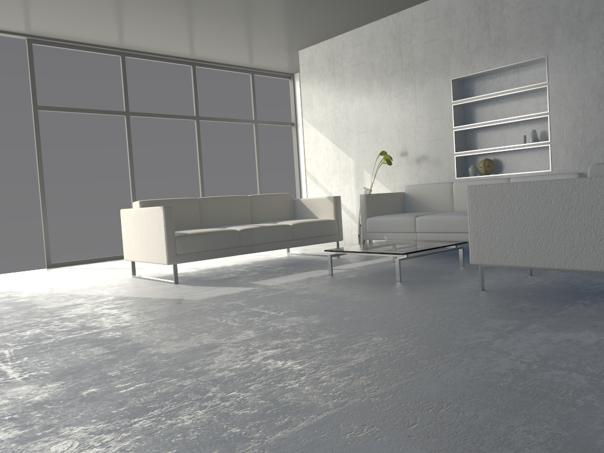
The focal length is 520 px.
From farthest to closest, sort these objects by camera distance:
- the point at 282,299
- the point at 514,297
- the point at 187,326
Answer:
the point at 282,299 > the point at 514,297 > the point at 187,326

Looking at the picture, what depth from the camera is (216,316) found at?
106 inches

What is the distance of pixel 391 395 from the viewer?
4.89 feet

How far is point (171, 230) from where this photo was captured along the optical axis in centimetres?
390

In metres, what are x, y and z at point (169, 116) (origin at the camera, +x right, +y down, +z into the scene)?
(-1.69, -1.40, 6.67)

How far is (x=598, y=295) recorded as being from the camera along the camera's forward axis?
2622 mm

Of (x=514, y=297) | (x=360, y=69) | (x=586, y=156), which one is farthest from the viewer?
(x=360, y=69)

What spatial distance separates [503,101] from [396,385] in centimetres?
415

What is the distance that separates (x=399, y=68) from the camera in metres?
5.61

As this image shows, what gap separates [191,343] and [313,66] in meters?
5.09

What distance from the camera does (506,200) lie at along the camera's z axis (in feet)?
8.90

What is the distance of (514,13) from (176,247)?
3557mm

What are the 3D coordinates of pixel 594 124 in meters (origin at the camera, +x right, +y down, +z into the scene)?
(2.36, -0.83, 4.22)

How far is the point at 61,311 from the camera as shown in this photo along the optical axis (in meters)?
3.11

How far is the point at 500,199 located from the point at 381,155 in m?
2.94

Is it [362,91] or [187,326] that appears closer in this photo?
[187,326]

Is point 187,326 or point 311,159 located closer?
point 187,326

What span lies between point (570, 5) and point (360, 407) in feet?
13.8

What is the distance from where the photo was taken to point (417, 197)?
17.3ft

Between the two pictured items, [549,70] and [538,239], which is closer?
[538,239]

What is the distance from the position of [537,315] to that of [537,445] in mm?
1272

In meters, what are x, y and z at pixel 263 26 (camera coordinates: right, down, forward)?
(-0.42, -2.19, 5.73)

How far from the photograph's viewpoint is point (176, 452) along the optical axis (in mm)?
1226
